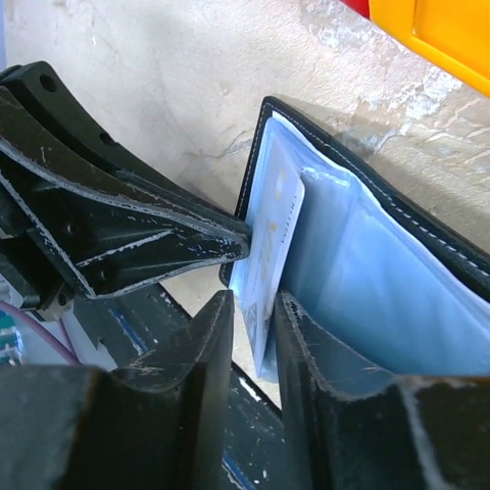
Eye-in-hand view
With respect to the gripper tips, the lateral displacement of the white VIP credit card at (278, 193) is 0.01 meters right.
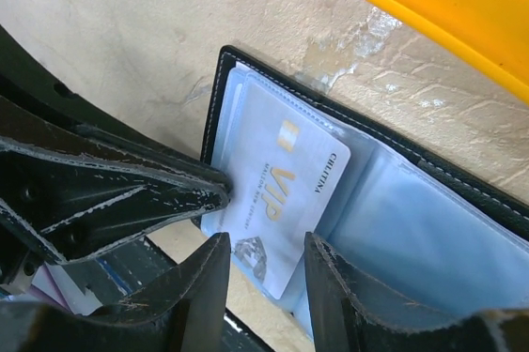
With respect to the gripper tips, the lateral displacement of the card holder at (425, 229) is 0.05 meters right.
